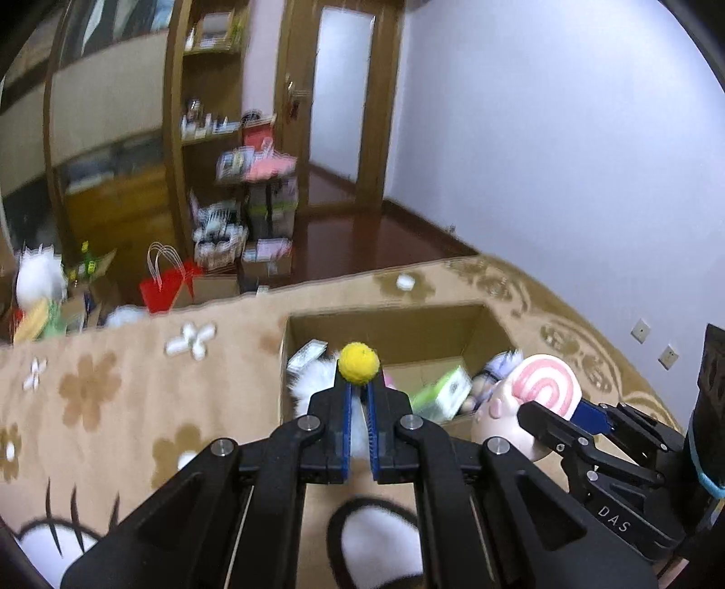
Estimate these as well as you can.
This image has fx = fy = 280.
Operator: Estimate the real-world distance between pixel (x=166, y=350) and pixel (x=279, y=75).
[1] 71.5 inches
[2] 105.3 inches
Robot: 1
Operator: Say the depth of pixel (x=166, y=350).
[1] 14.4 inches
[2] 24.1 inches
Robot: 1
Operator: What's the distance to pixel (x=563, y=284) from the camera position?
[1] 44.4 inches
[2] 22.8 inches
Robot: 1
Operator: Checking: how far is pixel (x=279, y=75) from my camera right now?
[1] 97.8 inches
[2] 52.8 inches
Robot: 2
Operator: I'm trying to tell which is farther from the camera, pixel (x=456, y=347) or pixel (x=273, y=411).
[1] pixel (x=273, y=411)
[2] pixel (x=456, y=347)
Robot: 2
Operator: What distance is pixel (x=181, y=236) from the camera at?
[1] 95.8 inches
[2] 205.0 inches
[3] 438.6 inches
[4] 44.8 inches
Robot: 4
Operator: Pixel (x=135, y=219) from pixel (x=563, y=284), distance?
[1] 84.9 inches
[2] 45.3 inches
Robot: 1
